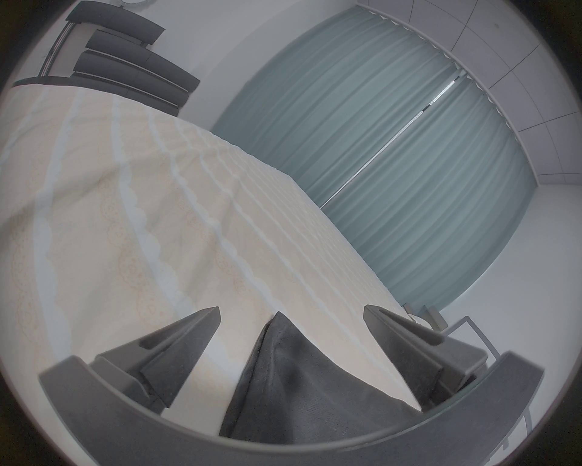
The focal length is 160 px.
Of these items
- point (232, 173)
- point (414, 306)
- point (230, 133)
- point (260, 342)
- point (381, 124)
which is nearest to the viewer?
point (260, 342)

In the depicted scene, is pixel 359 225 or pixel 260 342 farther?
pixel 359 225

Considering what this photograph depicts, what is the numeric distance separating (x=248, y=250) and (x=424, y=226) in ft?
5.027

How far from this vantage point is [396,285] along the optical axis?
1.265 metres

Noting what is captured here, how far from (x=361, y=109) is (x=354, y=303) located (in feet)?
5.035

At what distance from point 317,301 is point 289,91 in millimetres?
1825

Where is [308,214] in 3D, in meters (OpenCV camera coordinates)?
(0.071, -0.070, 0.603)

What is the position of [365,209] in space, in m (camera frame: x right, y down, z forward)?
(0.624, -0.196, 1.229)

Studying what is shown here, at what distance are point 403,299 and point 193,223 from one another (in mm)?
1800

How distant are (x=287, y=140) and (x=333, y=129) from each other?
0.430 metres

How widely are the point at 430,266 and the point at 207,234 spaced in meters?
1.752

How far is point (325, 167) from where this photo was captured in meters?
1.267

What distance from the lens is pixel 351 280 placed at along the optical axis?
0.421 m

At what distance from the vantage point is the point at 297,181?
1361 mm

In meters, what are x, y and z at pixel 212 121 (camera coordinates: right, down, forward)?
(-0.952, -1.361, 1.547)

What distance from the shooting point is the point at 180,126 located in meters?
0.275

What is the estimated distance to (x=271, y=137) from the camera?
4.519 ft

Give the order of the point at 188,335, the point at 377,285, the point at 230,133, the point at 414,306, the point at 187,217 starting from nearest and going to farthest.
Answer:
the point at 188,335, the point at 187,217, the point at 377,285, the point at 414,306, the point at 230,133

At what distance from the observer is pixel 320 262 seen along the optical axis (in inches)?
13.47

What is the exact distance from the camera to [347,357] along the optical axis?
0.552 ft

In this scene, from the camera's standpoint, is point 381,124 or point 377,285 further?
point 381,124

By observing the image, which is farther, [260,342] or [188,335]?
[260,342]

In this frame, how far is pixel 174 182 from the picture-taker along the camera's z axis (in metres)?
0.157
